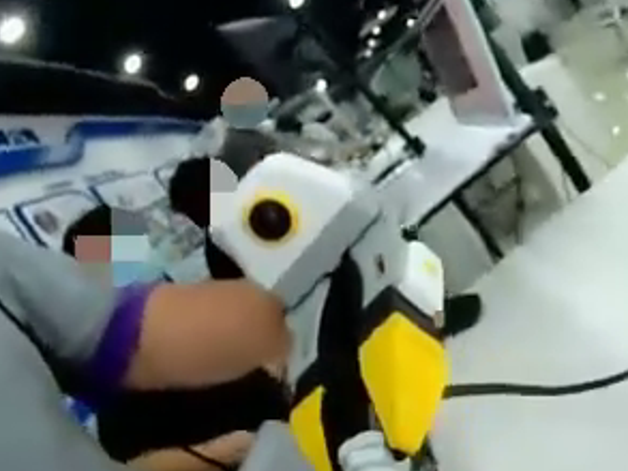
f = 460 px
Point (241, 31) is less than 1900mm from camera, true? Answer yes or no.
Yes
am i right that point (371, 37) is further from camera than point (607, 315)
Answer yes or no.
Yes
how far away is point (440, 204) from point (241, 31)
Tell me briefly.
I'd say 1133mm.
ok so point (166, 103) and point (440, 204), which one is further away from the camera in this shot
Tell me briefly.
Point (166, 103) is deeper.
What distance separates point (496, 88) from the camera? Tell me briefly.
The camera is 598mm from point (496, 88).
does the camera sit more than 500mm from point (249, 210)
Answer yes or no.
No
